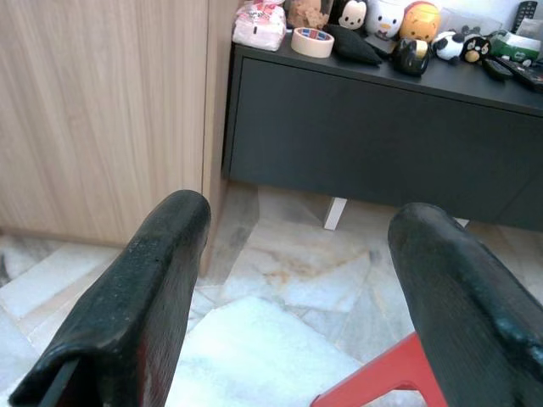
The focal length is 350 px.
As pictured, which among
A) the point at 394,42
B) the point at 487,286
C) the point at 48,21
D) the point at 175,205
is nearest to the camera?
the point at 487,286

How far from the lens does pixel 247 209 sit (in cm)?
113.3

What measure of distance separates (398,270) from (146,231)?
0.232 feet

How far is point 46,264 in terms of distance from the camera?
0.860m

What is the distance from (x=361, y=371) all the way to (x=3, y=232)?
920mm

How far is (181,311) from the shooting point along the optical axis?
79 millimetres

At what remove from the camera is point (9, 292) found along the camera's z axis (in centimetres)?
79.5

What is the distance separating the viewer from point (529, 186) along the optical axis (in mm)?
881

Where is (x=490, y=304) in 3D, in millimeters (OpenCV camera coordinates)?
(38, 18, 61)

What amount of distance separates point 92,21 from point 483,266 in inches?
24.31

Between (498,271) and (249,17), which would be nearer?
(498,271)

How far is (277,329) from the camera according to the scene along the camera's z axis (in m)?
0.845

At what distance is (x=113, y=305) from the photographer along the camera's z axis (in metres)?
0.058

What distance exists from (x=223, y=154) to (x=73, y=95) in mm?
357

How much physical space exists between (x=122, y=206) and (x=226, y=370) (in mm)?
429

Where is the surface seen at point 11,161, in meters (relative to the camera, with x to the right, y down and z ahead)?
(-0.537, -0.087, 0.696)

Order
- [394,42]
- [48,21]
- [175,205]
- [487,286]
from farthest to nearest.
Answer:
[394,42] > [48,21] > [175,205] > [487,286]

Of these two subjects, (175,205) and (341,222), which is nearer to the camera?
(175,205)

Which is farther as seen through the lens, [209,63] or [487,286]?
[209,63]

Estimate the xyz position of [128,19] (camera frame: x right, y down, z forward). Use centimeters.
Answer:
(-21.9, -27.5, 51.0)

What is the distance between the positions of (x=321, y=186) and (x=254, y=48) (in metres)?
0.380

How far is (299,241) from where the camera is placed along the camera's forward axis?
3.508 feet

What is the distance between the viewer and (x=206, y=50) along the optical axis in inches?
21.10
